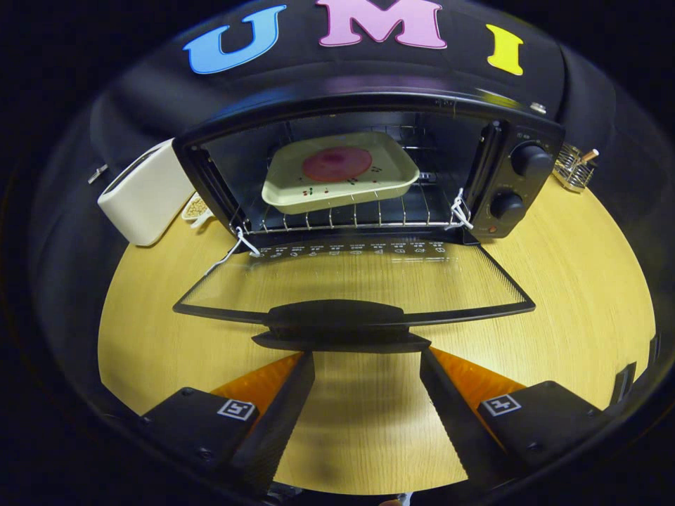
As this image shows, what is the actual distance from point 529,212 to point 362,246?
268 millimetres

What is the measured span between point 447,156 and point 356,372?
0.275m

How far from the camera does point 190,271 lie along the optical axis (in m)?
0.274

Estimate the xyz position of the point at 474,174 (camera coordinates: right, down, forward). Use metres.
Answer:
(0.110, -0.076, 0.155)

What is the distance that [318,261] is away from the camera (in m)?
0.249

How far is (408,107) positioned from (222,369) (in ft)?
0.976

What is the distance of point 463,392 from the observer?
0.244ft

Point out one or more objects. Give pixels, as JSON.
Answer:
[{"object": "black toaster oven", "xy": [372, 168]}]

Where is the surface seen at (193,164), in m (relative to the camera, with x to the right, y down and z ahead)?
(-0.132, -0.091, 0.162)

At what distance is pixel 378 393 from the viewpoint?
0.157 metres

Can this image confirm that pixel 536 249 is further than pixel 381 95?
Yes

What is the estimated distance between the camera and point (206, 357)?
19.5 cm

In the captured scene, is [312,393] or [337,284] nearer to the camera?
[312,393]

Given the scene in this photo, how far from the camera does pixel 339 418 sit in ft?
0.483

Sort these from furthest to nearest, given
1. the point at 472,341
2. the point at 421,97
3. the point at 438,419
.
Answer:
the point at 472,341 → the point at 438,419 → the point at 421,97

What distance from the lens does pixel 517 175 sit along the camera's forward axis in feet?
0.448

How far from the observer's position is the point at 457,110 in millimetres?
106

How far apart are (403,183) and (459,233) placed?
0.090 metres
